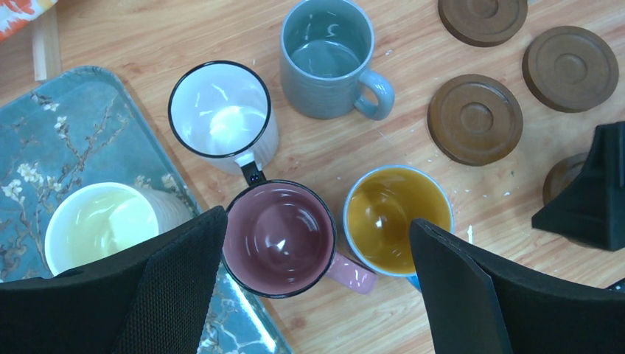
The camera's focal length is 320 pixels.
If the white dark-rimmed cup at 222,110 were packed so it is in the same image column as the cream cup at 99,222, would that mean pushing it right?
Answer: no
From the camera's view, to sweep the pink cup at 278,237 away from the gripper, do you sweep to the left?
Answer: yes
If the white dark-rimmed cup at 222,110 and the cream cup at 99,222 were packed in a box in reverse order from how the photo shows them, which side would the white dark-rimmed cup at 222,110 be on, right or left?
Answer: left
